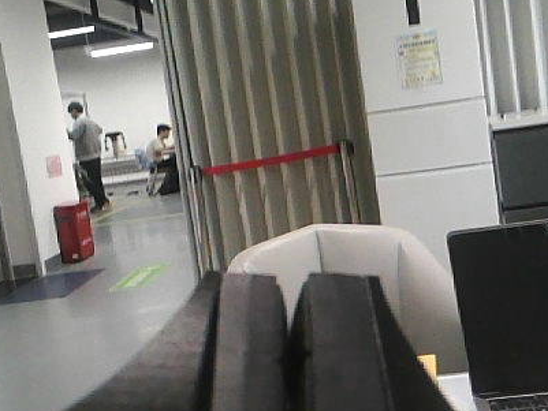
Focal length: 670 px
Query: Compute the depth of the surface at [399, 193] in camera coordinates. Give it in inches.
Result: 133.7 inches
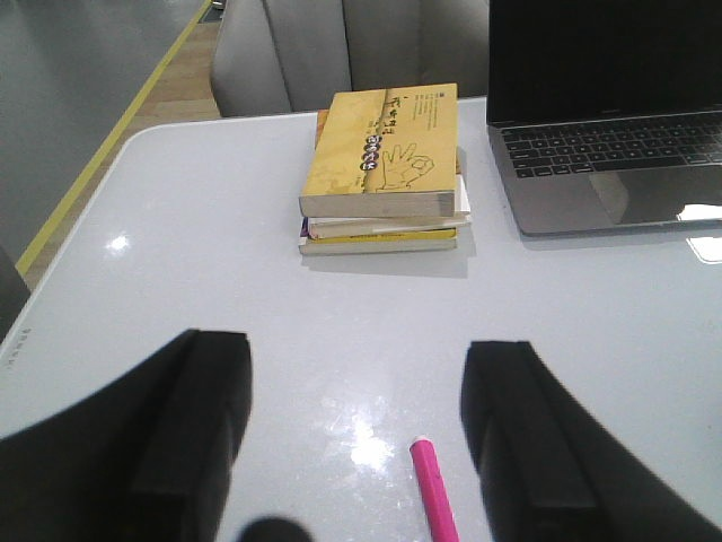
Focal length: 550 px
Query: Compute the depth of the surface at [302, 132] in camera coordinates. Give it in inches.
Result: 28.8 inches
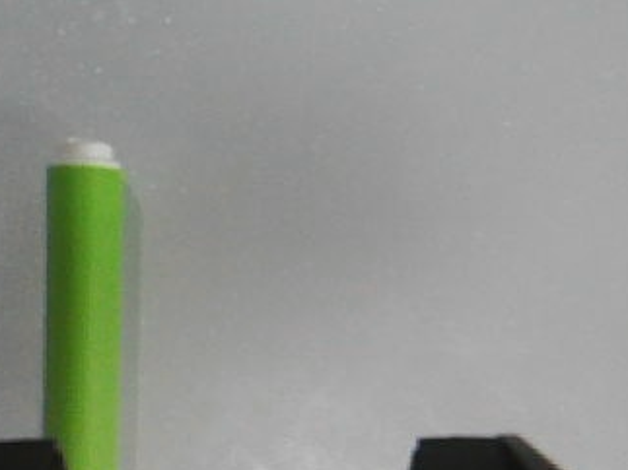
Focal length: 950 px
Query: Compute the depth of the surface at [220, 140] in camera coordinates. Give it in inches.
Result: 8.3 inches
